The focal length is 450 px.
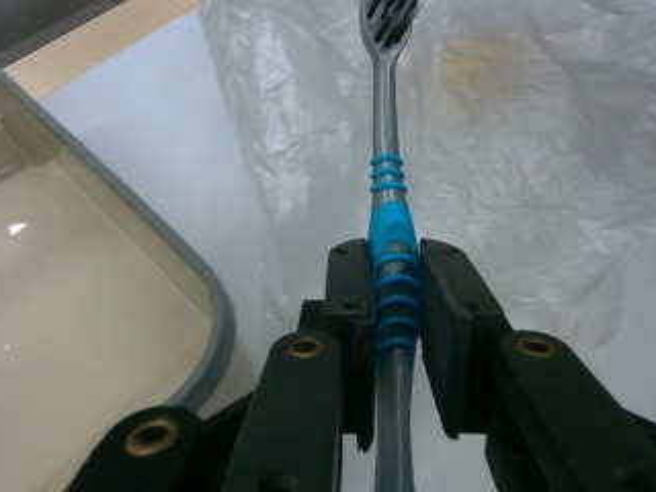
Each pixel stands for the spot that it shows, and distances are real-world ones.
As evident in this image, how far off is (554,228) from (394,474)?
0.229 meters

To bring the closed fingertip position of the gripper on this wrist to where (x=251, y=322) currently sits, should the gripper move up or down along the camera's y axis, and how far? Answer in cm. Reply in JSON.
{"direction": "down", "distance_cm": 3.6}

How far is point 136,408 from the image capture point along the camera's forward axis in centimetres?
23.3

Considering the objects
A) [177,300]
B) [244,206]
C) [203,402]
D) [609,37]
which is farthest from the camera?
[609,37]

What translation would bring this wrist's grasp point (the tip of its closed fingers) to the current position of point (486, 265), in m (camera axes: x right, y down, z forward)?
(0.077, 0.004, 0.146)

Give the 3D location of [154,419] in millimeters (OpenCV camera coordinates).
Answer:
(-23, 23, 61)

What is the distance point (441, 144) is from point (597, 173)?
0.341 feet

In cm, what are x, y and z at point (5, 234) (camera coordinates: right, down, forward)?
(-20.5, -0.7, 29.5)

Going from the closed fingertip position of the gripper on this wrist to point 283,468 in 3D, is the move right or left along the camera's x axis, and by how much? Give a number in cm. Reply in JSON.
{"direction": "left", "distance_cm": 2.2}

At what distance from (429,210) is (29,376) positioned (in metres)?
0.245

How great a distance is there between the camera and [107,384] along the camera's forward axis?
0.790 feet

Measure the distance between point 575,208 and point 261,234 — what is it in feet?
0.652

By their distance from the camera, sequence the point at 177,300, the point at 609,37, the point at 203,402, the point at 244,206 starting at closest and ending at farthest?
the point at 203,402 < the point at 177,300 < the point at 244,206 < the point at 609,37

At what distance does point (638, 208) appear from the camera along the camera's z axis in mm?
267

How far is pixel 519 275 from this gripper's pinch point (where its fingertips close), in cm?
17.0

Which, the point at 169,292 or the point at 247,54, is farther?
the point at 247,54

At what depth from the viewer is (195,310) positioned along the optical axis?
0.844ft

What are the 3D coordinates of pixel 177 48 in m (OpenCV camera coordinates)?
(-0.126, -0.167, 0.382)

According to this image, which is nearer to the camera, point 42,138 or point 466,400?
point 466,400

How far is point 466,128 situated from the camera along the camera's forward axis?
30.9 cm

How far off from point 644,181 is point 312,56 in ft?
0.844

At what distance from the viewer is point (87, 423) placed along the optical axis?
232 millimetres

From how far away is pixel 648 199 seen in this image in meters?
0.269

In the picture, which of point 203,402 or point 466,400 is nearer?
point 466,400

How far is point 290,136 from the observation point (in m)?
0.319

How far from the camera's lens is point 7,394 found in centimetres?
24.4

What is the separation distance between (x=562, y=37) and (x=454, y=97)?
0.116 m
